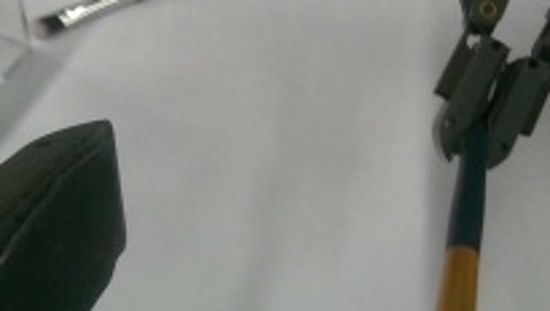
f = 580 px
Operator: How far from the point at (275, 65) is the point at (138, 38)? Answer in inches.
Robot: Around 2.6 inches, point to point.
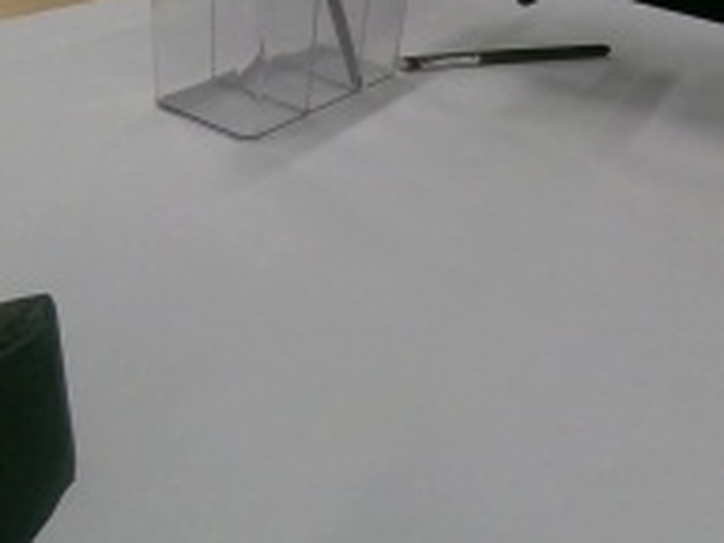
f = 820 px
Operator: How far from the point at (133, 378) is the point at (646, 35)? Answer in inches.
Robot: Around 18.1 inches, point to point.
